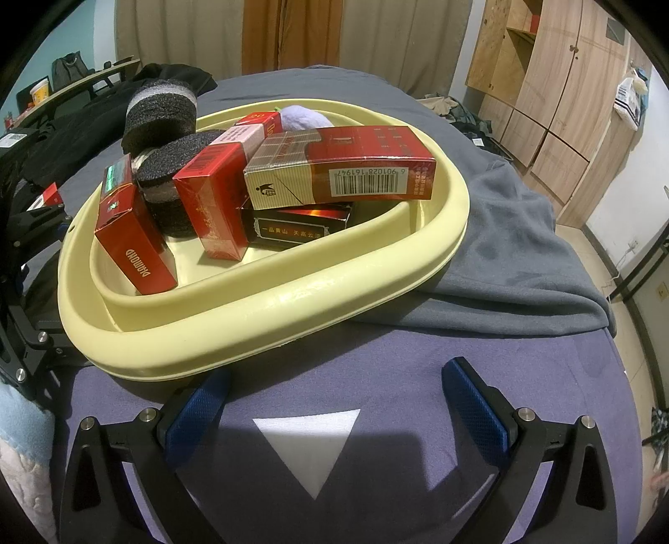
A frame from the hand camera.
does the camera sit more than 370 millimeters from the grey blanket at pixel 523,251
no
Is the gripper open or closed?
The gripper is open.
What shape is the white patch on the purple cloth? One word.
Triangle
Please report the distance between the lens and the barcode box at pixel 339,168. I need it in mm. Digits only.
118
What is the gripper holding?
Nothing
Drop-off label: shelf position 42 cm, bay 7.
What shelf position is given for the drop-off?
42 cm
